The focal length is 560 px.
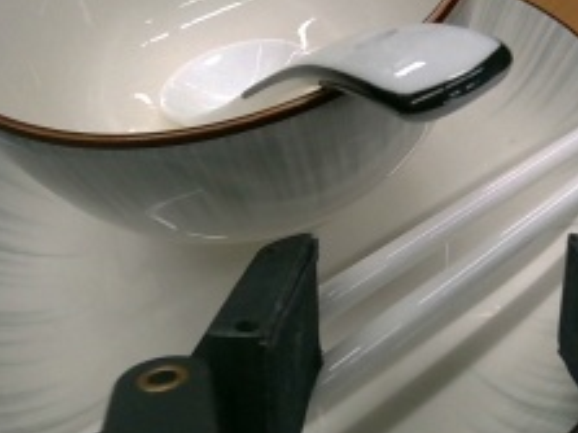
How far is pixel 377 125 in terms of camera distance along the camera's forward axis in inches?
3.91

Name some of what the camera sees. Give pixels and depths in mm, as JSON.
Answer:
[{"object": "white bowl", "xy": [92, 42], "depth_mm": 157}, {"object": "pale plate", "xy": [29, 312], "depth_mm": 154}, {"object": "white spoon", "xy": [379, 60], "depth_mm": 73}]

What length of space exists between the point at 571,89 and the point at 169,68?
114 millimetres

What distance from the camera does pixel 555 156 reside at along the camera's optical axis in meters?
0.146

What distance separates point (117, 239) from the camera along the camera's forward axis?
0.172m

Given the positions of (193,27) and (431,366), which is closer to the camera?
(431,366)

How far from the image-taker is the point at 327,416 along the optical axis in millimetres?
129

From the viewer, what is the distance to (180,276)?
16.1 centimetres

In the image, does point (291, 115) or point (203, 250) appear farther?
point (203, 250)

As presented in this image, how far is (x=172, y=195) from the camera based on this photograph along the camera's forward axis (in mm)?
104

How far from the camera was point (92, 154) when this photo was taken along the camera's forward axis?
9.7 centimetres

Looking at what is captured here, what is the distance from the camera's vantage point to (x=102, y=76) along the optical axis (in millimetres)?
158

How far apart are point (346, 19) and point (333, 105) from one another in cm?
8.1

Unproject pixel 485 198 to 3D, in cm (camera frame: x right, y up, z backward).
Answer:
(5.5, 0.5, -15.1)

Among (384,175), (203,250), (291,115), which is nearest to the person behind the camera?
(291,115)

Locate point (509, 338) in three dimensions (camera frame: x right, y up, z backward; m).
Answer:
(0.052, -0.029, -0.126)

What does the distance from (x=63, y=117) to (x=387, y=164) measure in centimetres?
7.9

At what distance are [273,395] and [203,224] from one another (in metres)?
0.050
